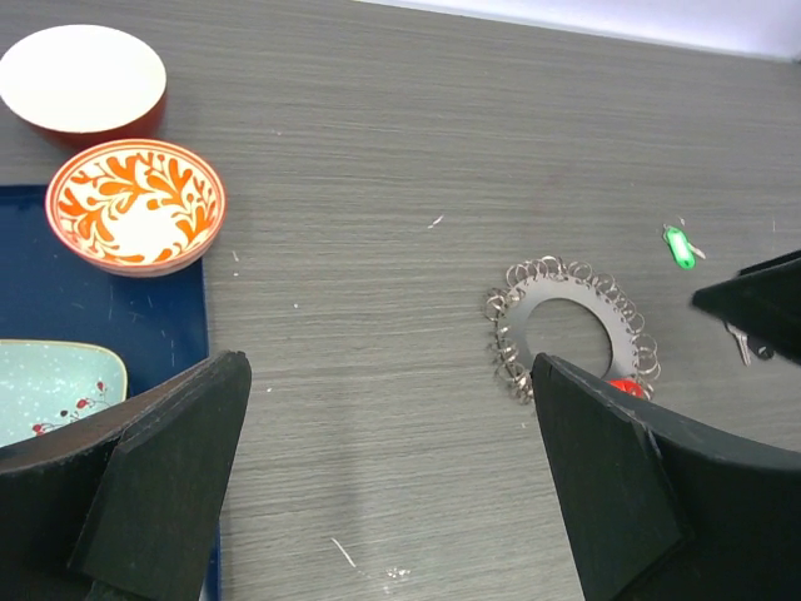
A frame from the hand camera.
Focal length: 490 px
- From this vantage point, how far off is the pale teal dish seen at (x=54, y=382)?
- The camera sees the pale teal dish at a depth of 314 millimetres.
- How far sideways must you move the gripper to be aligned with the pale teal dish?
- Seen from the wrist camera, the pale teal dish is offset from the fingertips by 220 millimetres left.
